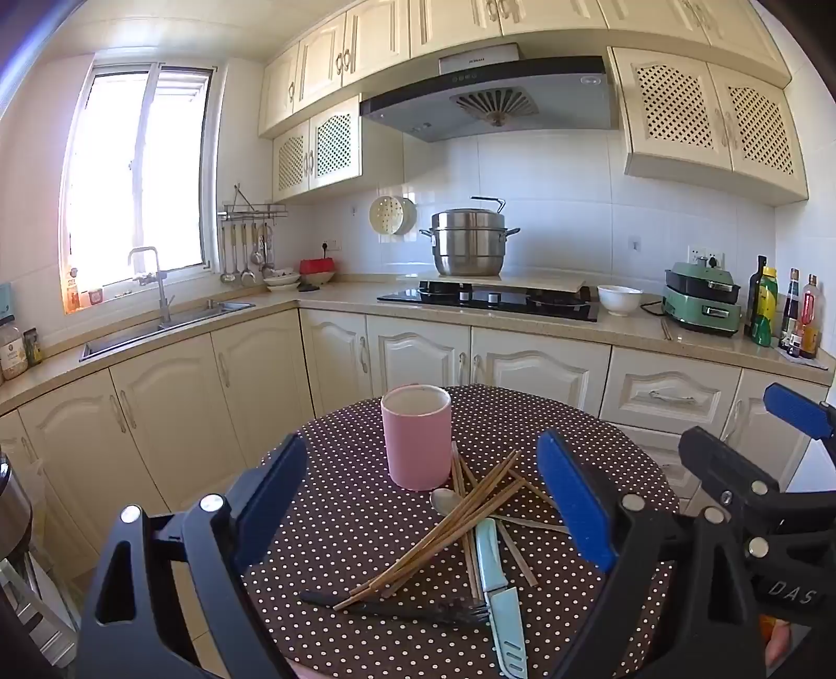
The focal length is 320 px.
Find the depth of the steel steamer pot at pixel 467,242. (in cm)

107.0 centimetres.

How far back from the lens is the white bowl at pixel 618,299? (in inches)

32.1 inches.

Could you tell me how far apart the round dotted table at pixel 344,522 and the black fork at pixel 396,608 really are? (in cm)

12.6 centimetres.

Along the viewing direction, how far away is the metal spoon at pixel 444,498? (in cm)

31.8 centimetres.

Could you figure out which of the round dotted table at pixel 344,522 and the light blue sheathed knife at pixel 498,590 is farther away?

The round dotted table.

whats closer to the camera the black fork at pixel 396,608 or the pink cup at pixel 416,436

The black fork.

